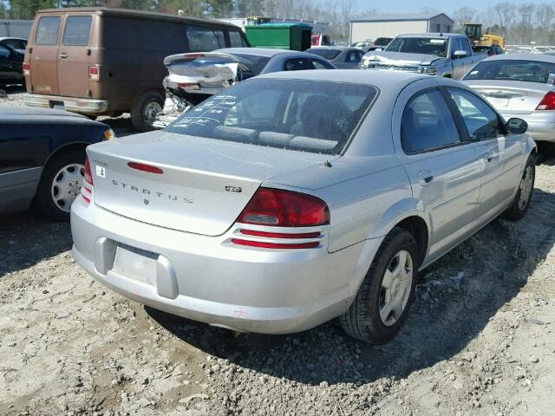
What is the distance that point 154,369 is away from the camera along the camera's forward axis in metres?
3.15

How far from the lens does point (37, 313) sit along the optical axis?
3.71 meters

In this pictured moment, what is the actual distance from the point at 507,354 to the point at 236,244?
1903mm

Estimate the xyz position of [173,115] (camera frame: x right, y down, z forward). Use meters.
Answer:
(-1.52, -1.34, 8.38)

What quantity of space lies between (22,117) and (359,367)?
11.8 feet

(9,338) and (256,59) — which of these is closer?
(9,338)

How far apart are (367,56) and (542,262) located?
10.2 meters

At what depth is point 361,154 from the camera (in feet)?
10.6

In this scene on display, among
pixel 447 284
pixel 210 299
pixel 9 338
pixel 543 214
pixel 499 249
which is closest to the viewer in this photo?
pixel 210 299

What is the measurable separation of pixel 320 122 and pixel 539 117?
5.74 m

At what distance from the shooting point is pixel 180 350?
3.33 m

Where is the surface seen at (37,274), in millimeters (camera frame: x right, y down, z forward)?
(-1790, 495, 4305)

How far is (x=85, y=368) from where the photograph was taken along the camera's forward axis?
312 centimetres

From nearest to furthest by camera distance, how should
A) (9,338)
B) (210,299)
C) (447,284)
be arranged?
(210,299) → (9,338) → (447,284)

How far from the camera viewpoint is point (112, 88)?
9594mm

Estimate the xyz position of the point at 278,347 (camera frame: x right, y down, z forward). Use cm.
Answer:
(1, 82, 340)

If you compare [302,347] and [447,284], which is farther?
[447,284]

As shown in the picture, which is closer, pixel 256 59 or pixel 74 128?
pixel 74 128

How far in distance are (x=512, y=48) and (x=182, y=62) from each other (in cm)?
4596

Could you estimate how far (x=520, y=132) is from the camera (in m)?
5.20

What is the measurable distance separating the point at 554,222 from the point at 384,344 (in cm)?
348

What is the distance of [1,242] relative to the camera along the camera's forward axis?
16.1 ft

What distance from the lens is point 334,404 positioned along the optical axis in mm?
2934
